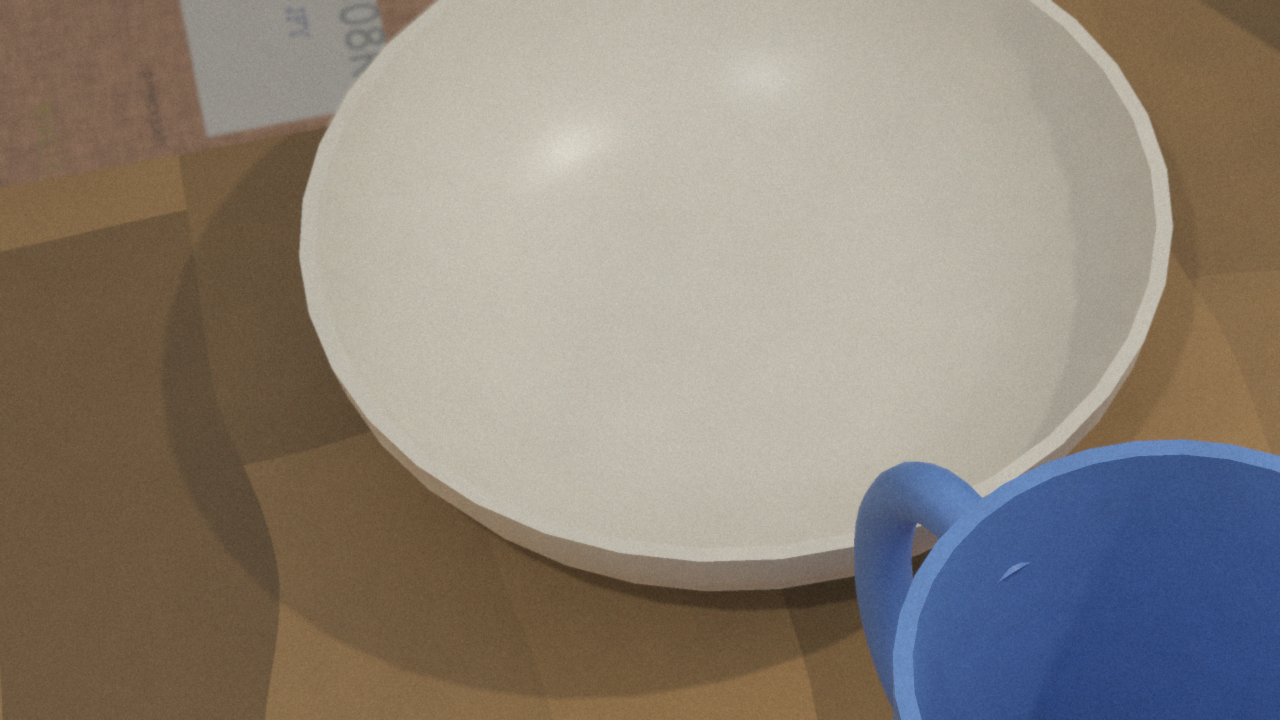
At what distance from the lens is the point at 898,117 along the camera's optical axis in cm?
86.8

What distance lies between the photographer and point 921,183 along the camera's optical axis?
863 mm

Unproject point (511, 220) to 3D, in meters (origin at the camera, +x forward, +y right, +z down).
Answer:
(0.861, -0.025, -0.028)

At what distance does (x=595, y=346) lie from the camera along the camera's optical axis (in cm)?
84.6

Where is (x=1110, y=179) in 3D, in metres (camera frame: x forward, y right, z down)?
(0.833, 0.090, -0.034)

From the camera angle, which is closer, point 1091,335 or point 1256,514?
point 1256,514

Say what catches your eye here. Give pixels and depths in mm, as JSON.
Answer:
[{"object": "bowl", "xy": [730, 265], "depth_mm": 857}]

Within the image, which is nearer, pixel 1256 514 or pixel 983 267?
pixel 1256 514

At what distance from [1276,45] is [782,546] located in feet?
0.63

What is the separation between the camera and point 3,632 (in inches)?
32.05

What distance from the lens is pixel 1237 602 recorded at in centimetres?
70.8

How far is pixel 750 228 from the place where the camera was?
33.98 inches

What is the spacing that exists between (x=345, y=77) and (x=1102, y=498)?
3.821ft

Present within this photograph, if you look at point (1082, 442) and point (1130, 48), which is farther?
point (1130, 48)

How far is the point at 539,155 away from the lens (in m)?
0.87

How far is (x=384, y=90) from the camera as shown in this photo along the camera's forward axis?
84.5 centimetres

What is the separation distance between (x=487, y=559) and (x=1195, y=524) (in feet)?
0.56

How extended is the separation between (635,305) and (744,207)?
33 mm
